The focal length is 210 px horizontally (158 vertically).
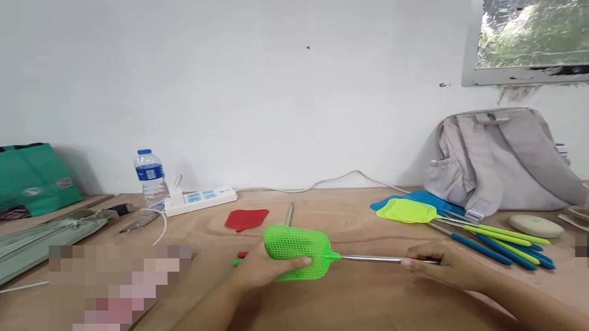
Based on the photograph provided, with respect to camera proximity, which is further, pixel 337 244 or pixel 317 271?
pixel 337 244

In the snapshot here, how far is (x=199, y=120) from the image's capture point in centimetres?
66.8

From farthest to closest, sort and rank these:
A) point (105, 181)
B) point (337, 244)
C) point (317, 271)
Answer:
point (105, 181)
point (337, 244)
point (317, 271)

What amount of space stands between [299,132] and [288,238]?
43.8 cm

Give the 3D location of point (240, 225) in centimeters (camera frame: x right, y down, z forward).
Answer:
(-13.1, 19.1, 54.5)

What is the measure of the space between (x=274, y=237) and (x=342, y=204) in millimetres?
336

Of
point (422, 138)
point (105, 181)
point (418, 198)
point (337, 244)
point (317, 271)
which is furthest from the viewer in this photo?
point (105, 181)

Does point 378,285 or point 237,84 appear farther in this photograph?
point 237,84

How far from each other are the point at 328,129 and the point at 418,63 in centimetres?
37.6

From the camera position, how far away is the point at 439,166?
22.78 inches

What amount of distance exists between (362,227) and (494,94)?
0.687 meters

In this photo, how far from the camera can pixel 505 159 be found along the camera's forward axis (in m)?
0.557

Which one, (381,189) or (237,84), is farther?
(381,189)

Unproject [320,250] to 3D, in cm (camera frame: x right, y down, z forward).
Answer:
(3.9, 16.5, 33.3)

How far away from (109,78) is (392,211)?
977 millimetres

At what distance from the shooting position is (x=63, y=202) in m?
0.732

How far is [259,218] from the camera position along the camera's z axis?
0.578 m

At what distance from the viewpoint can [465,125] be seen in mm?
601

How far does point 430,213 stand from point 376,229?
146 mm

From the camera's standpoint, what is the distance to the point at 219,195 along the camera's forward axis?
27.03 inches

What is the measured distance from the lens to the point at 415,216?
51.9 cm

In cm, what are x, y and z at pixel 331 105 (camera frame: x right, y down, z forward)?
(11.8, -25.1, 63.3)

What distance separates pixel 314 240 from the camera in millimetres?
334
